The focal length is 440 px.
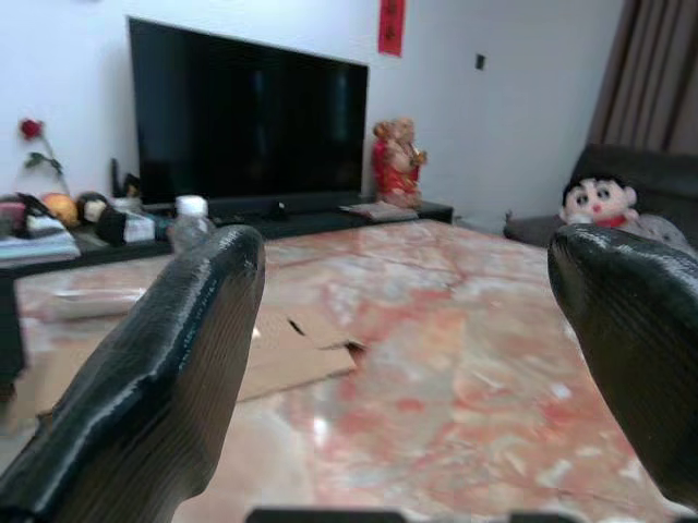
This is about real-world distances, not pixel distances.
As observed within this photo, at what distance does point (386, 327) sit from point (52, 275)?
484mm

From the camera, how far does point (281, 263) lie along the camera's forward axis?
2.345 ft

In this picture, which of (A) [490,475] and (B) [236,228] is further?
(A) [490,475]

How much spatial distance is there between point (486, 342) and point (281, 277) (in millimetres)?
307

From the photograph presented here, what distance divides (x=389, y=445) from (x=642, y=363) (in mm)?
287

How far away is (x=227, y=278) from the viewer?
0.07 metres

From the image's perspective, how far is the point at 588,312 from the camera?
0.08 meters

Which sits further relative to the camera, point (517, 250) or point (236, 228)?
point (517, 250)

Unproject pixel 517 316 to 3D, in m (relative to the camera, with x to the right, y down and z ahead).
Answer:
(0.214, 0.078, 0.555)

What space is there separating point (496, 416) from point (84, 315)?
448 mm

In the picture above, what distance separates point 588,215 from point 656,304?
1964 millimetres

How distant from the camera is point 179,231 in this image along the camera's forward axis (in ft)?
1.64

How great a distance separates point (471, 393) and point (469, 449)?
0.07 meters

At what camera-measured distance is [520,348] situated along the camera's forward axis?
47.5cm

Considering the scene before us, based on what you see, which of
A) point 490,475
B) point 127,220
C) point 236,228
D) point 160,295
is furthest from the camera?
point 127,220

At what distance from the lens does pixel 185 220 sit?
0.50 metres

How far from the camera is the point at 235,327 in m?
0.08

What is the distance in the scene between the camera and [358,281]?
64.5 cm

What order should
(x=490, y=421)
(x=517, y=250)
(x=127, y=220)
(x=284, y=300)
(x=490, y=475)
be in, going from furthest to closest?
1. (x=127, y=220)
2. (x=517, y=250)
3. (x=284, y=300)
4. (x=490, y=421)
5. (x=490, y=475)

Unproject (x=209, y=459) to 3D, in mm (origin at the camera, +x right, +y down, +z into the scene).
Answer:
(-22, 33, 71)

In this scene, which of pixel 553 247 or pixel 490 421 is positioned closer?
pixel 553 247

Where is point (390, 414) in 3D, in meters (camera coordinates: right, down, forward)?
(0.035, 0.131, 0.361)

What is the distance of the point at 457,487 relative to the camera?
29.2 cm
